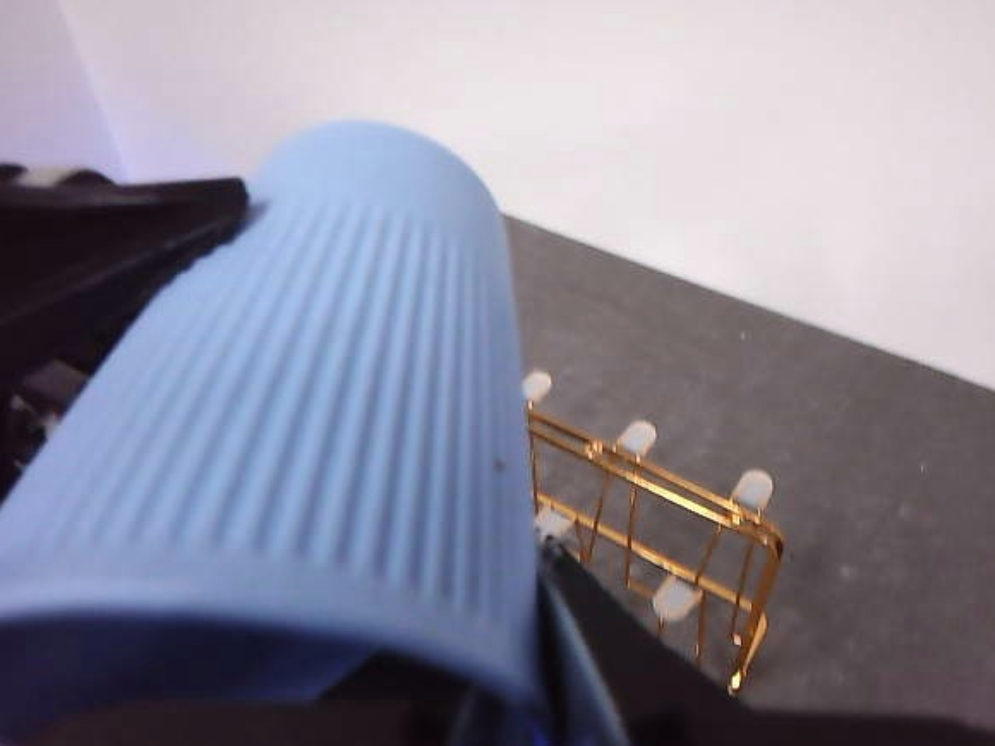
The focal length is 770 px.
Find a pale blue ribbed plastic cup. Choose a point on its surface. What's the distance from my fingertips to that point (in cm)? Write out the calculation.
Where the fingertips would meet: at (539, 594), depth ~ 12.3 cm
Pale blue ribbed plastic cup: at (333, 427), depth ~ 10.0 cm
Ahead = object depth - fingertip depth = 10.0 - 12.3 = -2.3 cm
Right of the fingertips ~ -2.7 cm
Down from the fingertips ~ -2.7 cm
Total distance = sqrt(ahead**2 + right**2 + down**2) = sqrt((-2.3)**2 + (-2.7)**2 + (-2.7)**2) = 4.5 cm
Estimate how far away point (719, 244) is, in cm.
81.5
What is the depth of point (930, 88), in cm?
61.7
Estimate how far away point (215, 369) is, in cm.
10.6
